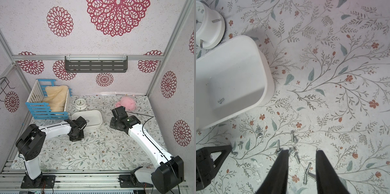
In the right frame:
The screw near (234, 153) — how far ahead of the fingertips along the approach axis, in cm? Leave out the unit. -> 14.6
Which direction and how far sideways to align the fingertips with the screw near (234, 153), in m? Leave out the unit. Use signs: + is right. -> -0.196
